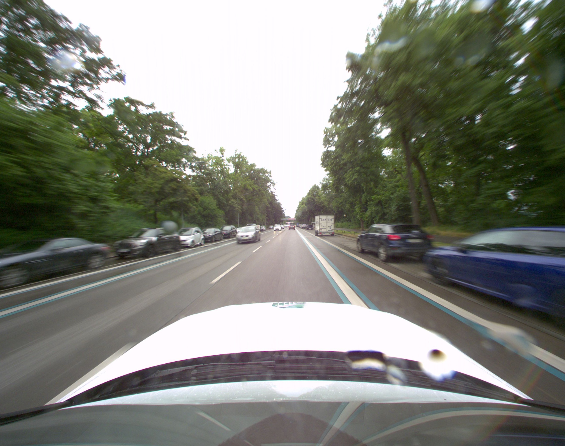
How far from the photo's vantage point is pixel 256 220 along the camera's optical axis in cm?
6794

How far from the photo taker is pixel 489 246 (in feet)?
14.1

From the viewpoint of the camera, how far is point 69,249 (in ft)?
24.0

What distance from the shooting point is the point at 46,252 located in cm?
671

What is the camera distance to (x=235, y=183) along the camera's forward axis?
165 feet

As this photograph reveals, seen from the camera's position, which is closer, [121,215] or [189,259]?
[189,259]

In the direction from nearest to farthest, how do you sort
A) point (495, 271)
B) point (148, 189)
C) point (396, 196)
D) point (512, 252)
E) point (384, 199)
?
1. point (512, 252)
2. point (495, 271)
3. point (148, 189)
4. point (396, 196)
5. point (384, 199)

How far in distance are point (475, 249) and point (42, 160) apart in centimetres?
1461

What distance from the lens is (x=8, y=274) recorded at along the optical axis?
5.75 metres

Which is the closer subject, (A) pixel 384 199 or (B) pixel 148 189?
(B) pixel 148 189

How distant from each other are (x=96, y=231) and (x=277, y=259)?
1211 centimetres

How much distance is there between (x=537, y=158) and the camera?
10390 millimetres

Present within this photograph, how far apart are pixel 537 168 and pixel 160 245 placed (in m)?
20.0

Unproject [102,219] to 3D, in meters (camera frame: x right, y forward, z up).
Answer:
(-13.37, 15.38, 0.15)

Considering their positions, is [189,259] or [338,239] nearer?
[189,259]

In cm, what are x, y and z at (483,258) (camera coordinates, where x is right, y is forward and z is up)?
(370, 397, -69)

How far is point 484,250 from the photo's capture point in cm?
405

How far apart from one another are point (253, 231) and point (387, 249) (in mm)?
12500

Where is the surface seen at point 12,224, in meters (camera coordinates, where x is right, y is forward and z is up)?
(-13.99, 10.81, -0.15)

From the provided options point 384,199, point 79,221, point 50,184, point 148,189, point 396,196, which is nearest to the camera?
point 50,184

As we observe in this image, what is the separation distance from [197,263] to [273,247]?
5642mm

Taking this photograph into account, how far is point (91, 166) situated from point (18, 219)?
4256 mm

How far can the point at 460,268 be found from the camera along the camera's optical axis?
14.6 feet
